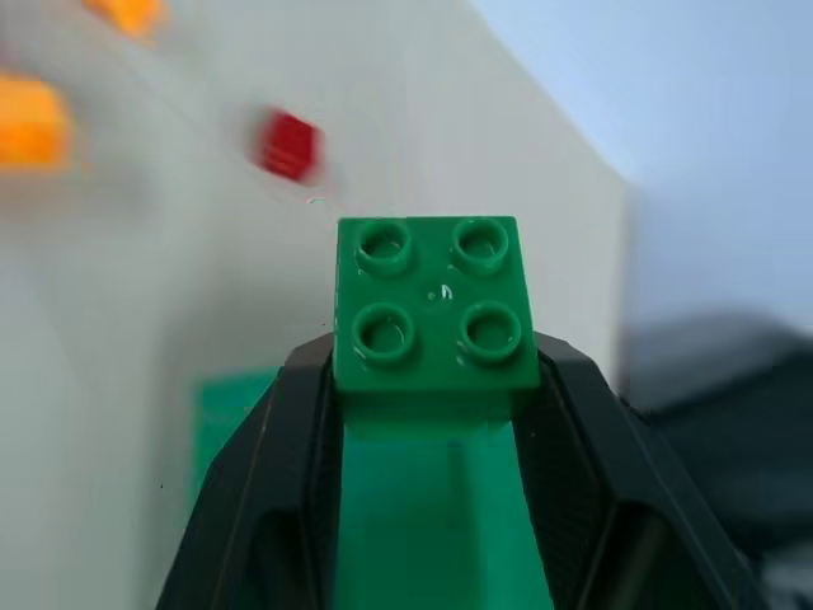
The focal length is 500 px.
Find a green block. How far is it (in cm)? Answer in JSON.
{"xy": [436, 350], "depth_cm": 7.6}
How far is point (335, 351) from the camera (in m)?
0.076
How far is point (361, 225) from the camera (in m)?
0.084
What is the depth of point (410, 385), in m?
0.074
